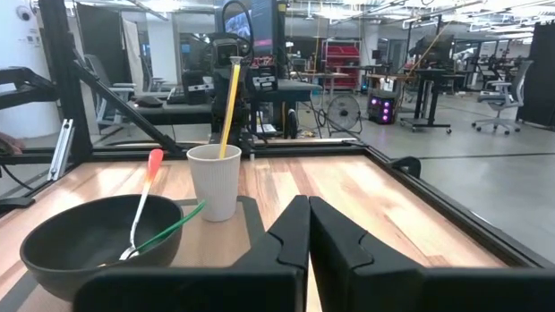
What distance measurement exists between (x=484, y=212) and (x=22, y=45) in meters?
4.721

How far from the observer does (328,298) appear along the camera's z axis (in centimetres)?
7.7

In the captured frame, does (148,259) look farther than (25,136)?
No

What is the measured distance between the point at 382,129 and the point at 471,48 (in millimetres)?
2248

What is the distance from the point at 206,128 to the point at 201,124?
21 millimetres

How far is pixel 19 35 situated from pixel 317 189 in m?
4.052

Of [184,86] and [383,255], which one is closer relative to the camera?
[383,255]

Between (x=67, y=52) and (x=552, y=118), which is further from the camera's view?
(x=552, y=118)

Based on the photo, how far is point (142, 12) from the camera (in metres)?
4.539

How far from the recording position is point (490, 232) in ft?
1.332

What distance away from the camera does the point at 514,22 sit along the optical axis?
472.2cm

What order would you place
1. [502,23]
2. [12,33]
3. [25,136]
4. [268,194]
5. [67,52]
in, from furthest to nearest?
1. [502,23]
2. [25,136]
3. [12,33]
4. [67,52]
5. [268,194]

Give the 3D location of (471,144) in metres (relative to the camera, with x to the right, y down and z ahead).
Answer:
(2.569, -0.154, 3.789)

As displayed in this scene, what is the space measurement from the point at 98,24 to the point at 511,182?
4769 millimetres

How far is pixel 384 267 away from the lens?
0.057m

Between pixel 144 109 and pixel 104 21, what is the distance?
333.0 centimetres

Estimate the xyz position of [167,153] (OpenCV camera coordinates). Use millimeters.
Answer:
(-273, -7, 724)

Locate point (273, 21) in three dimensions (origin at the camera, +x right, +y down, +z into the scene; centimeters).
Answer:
(-1.4, -45.4, 98.0)

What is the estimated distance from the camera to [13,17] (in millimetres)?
3066

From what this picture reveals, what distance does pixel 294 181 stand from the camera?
0.607m

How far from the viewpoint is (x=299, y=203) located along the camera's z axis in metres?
0.098

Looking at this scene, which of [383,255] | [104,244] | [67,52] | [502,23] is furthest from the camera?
[502,23]

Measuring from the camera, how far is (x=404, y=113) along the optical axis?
507.0 centimetres
